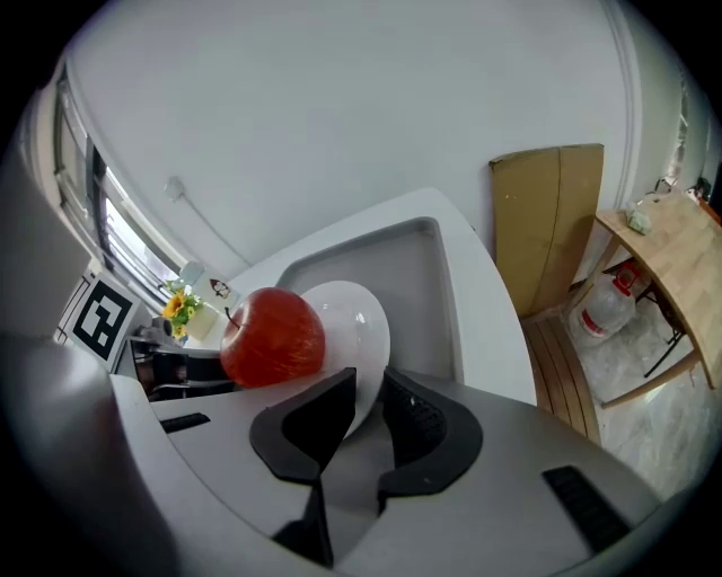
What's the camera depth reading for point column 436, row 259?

167 mm.

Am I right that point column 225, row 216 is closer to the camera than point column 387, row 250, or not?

no

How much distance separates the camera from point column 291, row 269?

Around 284 mm.

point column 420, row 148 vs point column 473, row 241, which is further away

Looks like point column 420, row 148.

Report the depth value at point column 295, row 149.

Depth: 402 mm.

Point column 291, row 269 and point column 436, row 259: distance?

About 234 mm.

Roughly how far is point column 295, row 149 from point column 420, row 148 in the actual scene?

Around 365 mm.

